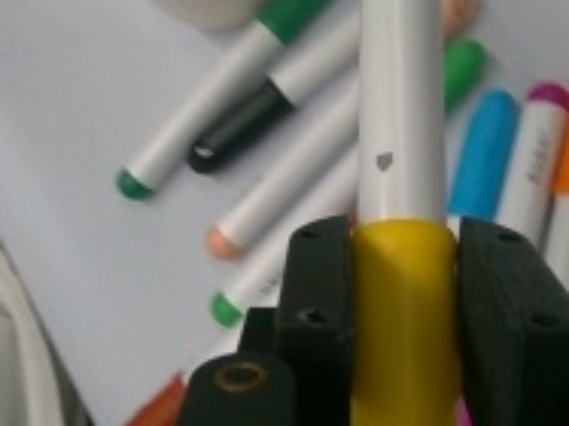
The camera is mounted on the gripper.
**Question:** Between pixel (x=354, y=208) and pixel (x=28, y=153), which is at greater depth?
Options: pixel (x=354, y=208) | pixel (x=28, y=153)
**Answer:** pixel (x=28, y=153)

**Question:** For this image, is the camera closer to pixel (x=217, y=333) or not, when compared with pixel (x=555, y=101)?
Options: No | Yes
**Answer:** No

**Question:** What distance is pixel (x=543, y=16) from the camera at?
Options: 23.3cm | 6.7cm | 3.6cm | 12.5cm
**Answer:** 23.3cm

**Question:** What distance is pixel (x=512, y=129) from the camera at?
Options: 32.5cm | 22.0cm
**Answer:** 22.0cm

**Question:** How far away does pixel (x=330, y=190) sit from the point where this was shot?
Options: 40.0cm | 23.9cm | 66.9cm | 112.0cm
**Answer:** 23.9cm

